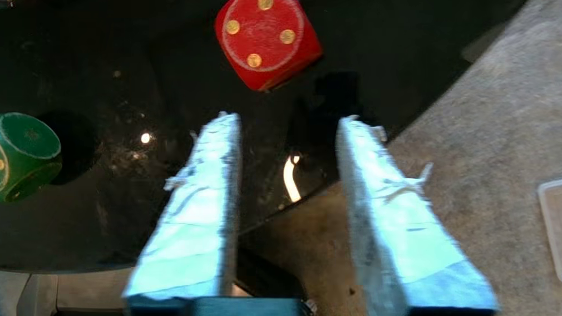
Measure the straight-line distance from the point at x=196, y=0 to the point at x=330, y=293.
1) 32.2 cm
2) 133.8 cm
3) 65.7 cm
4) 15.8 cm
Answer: 3
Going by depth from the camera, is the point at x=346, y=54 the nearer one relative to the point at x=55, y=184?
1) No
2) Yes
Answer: 2
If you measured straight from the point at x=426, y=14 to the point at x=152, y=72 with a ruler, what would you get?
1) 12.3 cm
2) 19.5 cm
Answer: 2
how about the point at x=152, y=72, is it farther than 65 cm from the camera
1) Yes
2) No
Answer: 2
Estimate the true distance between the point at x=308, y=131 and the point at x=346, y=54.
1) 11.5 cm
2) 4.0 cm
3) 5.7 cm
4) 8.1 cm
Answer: 3
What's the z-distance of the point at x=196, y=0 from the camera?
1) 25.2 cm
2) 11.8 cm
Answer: 1
